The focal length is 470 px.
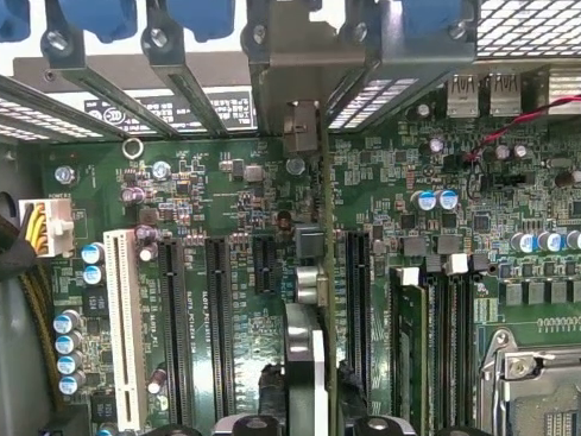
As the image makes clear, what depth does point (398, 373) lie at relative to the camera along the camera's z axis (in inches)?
8.28

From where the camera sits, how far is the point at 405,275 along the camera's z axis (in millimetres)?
191

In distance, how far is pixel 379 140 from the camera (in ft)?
0.683

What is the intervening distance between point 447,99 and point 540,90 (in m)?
0.036

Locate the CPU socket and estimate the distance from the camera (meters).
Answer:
(560, 410), 0.214 meters

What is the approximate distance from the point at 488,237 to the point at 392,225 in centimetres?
4.5

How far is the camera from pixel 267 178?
20.7cm

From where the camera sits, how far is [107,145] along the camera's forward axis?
0.203 meters

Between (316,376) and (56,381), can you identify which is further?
(56,381)

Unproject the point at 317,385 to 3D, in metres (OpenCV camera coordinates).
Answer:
(0.008, 0.048, 0.132)

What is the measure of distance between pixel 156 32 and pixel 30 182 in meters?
0.140

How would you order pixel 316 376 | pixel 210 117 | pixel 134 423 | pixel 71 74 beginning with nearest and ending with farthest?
pixel 71 74, pixel 316 376, pixel 210 117, pixel 134 423

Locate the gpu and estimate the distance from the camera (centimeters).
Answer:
[307, 356], 13.3 centimeters

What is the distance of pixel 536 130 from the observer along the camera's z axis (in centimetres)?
21.0

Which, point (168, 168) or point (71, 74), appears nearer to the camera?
point (71, 74)

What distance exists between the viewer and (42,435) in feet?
0.603

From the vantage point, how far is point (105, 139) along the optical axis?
19.7cm

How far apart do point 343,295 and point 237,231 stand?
55 mm

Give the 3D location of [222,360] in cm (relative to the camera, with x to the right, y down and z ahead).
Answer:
(-3.1, 6.4, 20.8)
